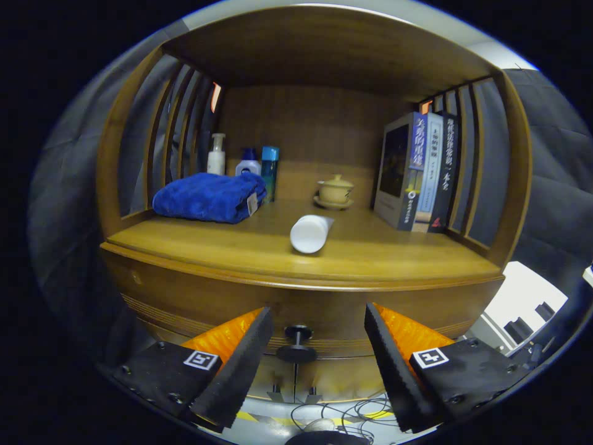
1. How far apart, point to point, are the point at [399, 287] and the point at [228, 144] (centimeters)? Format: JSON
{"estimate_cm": 53.9}
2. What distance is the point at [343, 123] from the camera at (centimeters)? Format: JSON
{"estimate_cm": 46.7}
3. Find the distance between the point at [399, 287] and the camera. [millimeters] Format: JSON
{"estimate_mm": 173}
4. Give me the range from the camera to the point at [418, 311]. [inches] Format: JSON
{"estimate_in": 7.2}
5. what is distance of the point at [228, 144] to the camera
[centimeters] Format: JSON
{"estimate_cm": 49.5}
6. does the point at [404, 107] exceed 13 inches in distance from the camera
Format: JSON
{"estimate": true}
